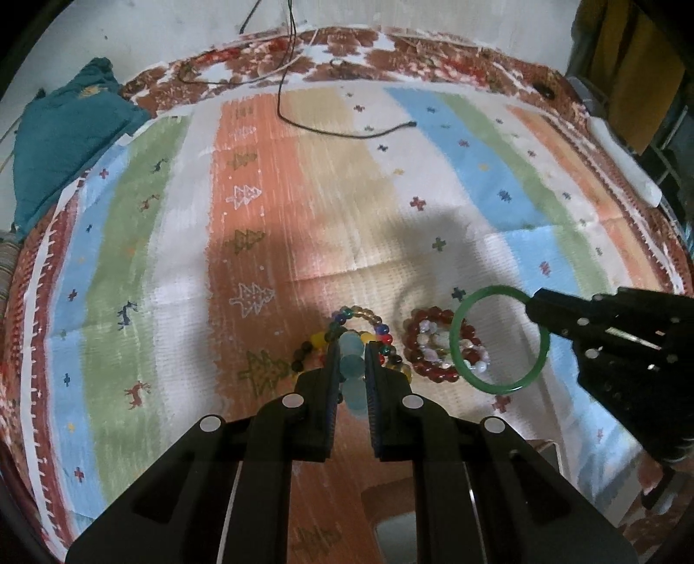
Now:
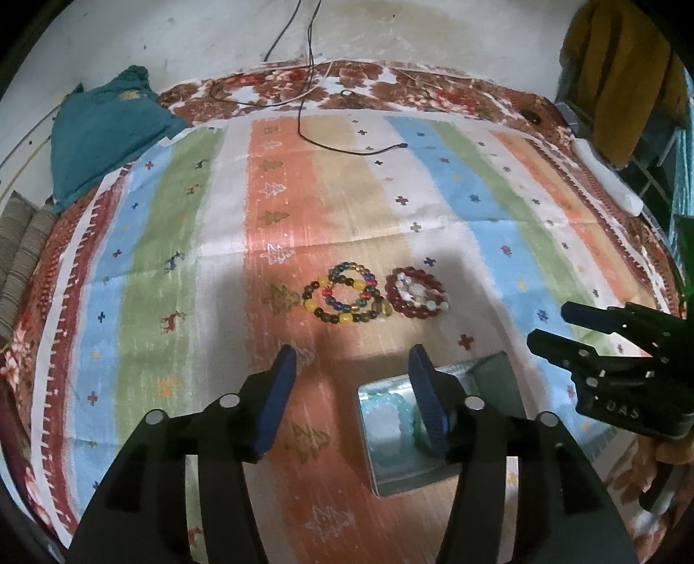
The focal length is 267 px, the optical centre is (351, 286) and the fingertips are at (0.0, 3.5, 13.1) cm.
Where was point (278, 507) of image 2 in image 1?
out of view
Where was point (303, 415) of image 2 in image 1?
[309, 517]
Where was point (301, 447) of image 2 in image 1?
[309, 546]
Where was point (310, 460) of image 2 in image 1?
[320, 557]
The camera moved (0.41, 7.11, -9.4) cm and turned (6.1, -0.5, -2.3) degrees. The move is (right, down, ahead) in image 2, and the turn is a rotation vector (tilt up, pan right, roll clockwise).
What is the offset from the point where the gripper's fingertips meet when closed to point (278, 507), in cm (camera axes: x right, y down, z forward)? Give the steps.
In image 1: out of view, so can't triangulate
Estimated depth ~ 16.6 cm
Right of the camera ~ -6.4 cm
Down from the camera ~ 19.2 cm
Offset = (right, down, depth) - fingertips = (-6.4, 19.2, 16.6) - (0.0, 3.5, 13.1) = (-6.4, 15.7, 3.5) cm
Would closing now pinch that exact spot? no
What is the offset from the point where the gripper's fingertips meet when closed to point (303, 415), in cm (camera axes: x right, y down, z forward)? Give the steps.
In image 1: (309, 517)
Lens distortion: too large to triangulate
Estimated depth ~ 21.9 cm
Right of the camera ~ -4.3 cm
Down from the camera ~ 11.7 cm
Offset = (right, down, depth) - fingertips = (-4.3, 11.7, 21.9) - (0.0, 3.5, 13.1) = (-4.3, 8.2, 8.8) cm
Would closing now pinch that exact spot? no
